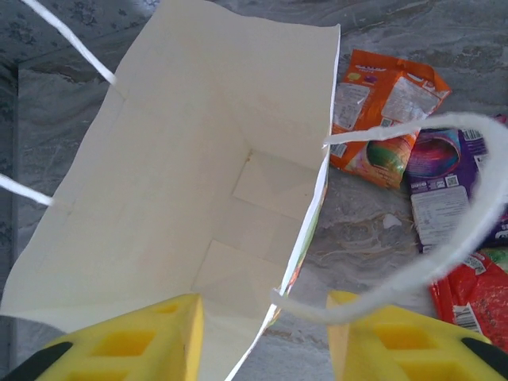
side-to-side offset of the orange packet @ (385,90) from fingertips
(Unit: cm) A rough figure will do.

Right 15 cm

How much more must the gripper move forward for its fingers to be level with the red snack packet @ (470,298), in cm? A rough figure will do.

Around 16 cm

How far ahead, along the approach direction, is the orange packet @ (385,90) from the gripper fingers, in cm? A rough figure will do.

Around 33 cm

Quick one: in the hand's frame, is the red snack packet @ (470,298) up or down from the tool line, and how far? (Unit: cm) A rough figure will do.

Down 16 cm

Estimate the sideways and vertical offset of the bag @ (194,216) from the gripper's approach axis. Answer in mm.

Left 72 mm and down 98 mm

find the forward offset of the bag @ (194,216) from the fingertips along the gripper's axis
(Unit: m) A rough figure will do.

Around 0.22 m

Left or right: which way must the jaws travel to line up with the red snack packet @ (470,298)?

Right

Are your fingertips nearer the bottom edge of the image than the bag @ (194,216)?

Yes

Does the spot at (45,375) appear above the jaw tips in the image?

No

